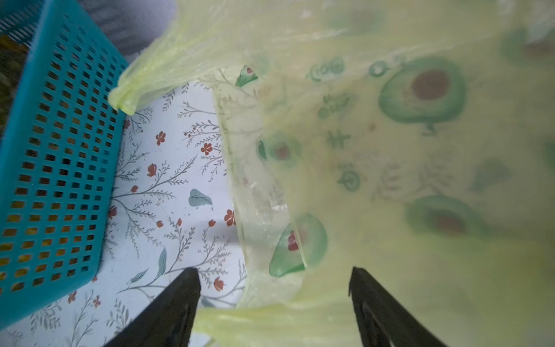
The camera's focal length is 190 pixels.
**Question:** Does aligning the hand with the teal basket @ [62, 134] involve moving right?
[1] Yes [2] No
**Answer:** 2

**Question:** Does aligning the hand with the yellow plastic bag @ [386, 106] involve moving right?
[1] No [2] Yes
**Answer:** 2

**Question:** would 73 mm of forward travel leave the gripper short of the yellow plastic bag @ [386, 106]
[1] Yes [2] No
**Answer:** 1

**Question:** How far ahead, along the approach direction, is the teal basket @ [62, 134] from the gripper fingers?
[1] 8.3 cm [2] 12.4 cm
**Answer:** 2

